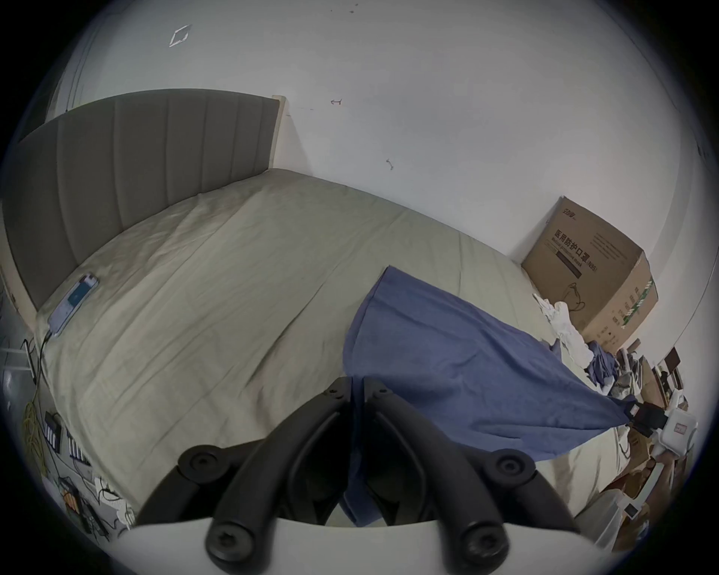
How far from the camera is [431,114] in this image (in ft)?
2.315

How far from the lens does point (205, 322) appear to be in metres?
0.246

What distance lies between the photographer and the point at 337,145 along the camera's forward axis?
0.868m

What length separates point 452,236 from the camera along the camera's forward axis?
85.6 cm

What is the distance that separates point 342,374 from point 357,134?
39.49 inches

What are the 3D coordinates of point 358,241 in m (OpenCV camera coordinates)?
(-0.002, -0.122, 0.542)

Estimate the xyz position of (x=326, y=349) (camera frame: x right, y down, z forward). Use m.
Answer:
(-0.045, 0.084, 0.284)

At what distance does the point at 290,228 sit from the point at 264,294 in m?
0.239

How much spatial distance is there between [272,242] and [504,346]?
53.2cm

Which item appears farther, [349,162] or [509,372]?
[349,162]

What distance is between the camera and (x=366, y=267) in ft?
1.511

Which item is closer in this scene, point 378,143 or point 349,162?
point 378,143

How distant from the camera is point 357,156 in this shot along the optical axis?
89.1 cm

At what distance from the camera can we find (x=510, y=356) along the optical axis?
1.118 feet

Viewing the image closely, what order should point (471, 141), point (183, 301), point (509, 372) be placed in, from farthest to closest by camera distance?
point (471, 141) → point (509, 372) → point (183, 301)

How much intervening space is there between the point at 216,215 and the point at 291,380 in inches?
18.69

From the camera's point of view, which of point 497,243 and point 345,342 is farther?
point 497,243

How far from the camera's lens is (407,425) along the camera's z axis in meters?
0.063

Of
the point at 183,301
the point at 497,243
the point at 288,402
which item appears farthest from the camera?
the point at 497,243

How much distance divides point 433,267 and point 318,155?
803mm

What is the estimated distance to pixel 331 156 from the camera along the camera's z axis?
905 millimetres

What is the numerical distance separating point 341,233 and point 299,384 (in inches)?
16.08

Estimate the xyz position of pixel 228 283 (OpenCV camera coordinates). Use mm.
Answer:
(-217, -8, 311)
